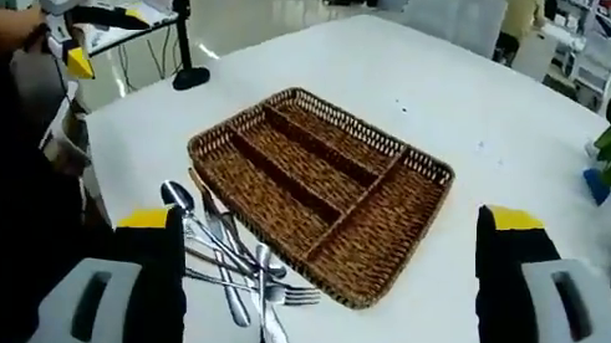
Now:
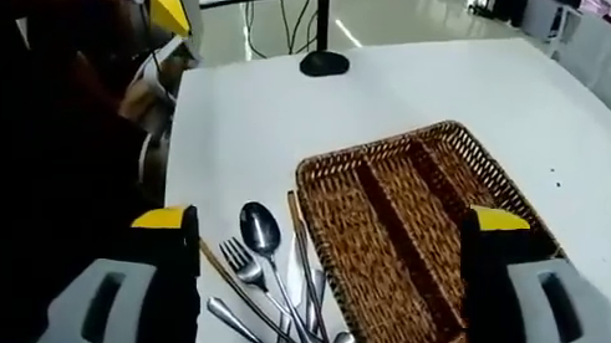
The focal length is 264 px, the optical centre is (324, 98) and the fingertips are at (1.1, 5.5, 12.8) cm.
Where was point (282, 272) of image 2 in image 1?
[202, 221]
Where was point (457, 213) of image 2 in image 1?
[312, 146]
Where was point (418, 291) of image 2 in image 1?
[302, 203]
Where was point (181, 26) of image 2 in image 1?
[88, 74]
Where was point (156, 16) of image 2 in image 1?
[71, 71]
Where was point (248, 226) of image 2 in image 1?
[167, 197]
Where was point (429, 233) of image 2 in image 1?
[296, 164]
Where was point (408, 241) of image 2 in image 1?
[283, 174]
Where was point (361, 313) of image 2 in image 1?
[267, 230]
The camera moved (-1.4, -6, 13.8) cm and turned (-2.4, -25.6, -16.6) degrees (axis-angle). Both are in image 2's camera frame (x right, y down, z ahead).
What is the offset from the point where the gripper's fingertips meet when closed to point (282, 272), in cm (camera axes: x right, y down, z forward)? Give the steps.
Same point in image 1: (202, 221)
Lens distortion: too large to triangulate
Estimated depth ≈ 23.4 cm
Right of the camera ≈ -4.4 cm
Down from the camera ≈ 18.5 cm
From the fingertips = (right, down, depth) - fingertips = (-4.4, 18.5, 23.4) - (1.1, 5.5, 12.8) = (-5.5, 13.0, 10.6) cm
Between the fingers? no
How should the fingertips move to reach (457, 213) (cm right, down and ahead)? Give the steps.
Same point in image 1: (312, 146)
Lens distortion: too large to triangulate
Estimated depth ≈ 27.2 cm
Right of the camera ≈ 16.3 cm
Down from the camera ≈ 14.0 cm
From the fingertips = (right, down, depth) - fingertips = (16.3, 14.0, 27.2) - (1.1, 5.5, 12.8) = (15.2, 8.5, 14.4) cm
Between the fingers? no
